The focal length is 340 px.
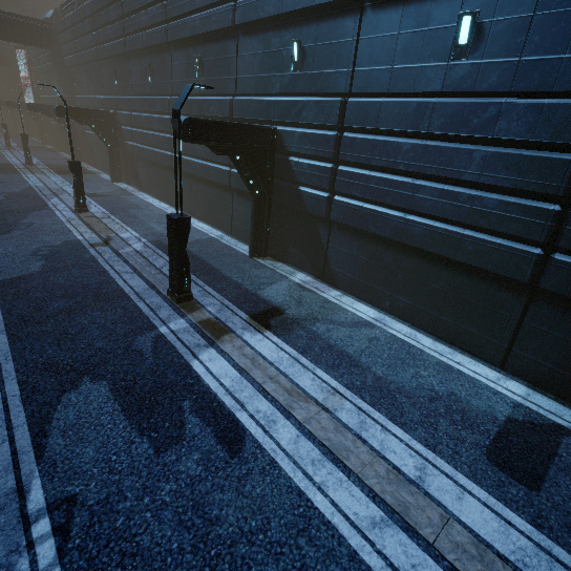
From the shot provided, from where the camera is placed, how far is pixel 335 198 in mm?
10588

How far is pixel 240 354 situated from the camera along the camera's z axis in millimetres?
7835

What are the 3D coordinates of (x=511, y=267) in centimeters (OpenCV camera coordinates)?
(501, -41, 729)

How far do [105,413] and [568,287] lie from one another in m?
9.12

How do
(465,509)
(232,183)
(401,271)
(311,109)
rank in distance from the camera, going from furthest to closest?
(232,183) → (311,109) → (401,271) → (465,509)

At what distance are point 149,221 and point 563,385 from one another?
1693cm

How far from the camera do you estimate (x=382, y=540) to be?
14.9 ft

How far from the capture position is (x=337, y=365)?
778 centimetres

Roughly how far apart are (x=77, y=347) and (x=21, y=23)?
3957 centimetres

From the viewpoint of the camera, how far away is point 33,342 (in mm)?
7602

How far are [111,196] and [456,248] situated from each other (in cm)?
2043

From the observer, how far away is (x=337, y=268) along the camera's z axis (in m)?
11.4

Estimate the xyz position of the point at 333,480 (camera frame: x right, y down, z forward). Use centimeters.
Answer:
(74, 297, 525)

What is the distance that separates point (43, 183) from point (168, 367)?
74.7ft

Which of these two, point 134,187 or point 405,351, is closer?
point 405,351

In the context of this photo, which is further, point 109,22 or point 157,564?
point 109,22

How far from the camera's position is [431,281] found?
8986mm

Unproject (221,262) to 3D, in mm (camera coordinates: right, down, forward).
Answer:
(-2399, -877, 12841)

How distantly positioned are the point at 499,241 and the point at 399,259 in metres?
2.68

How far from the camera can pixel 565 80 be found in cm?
608

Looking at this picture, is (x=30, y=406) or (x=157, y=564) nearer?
(x=157, y=564)

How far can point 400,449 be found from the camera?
19.2 feet

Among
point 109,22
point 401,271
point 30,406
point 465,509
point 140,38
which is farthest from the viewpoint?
point 109,22
